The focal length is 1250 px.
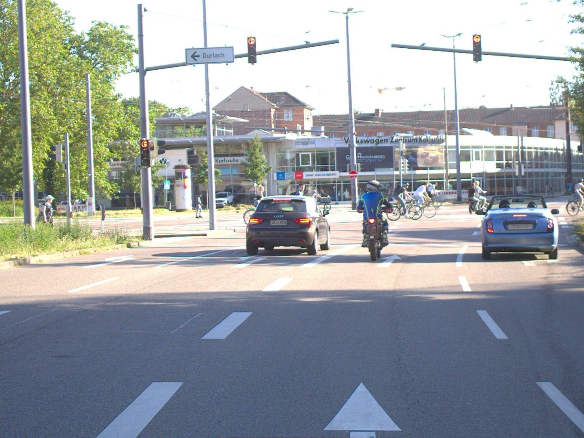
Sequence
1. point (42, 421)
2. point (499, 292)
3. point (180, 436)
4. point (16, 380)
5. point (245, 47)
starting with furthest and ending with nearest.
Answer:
point (245, 47), point (499, 292), point (16, 380), point (42, 421), point (180, 436)

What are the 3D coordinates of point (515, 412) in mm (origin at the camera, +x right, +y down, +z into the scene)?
(1575, 1358, 8845)

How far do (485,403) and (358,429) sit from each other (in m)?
1.42

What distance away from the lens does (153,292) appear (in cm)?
1893

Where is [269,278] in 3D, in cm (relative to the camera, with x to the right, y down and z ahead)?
(-39, 104, 2199)

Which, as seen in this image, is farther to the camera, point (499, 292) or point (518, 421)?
point (499, 292)

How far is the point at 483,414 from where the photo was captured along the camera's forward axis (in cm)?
878

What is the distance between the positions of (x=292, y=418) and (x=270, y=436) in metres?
0.62

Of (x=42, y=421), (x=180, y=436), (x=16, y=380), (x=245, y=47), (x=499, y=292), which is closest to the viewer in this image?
(x=180, y=436)

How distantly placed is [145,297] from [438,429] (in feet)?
34.5

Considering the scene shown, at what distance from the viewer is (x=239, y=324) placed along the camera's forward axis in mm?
14542

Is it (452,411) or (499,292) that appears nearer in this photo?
(452,411)

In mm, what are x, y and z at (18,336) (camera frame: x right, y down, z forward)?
(-2939, 1255, 13404)

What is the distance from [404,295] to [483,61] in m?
20.5

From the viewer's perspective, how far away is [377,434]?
8.10m

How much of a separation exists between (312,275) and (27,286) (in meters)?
5.34

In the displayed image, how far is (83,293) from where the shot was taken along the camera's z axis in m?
19.0

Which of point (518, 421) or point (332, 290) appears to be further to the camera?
point (332, 290)

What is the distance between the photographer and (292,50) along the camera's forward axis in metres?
38.4

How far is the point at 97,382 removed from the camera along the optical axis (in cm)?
1029

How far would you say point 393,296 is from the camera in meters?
18.4

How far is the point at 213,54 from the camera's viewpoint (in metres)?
38.4

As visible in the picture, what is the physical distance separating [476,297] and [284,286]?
3.44 m
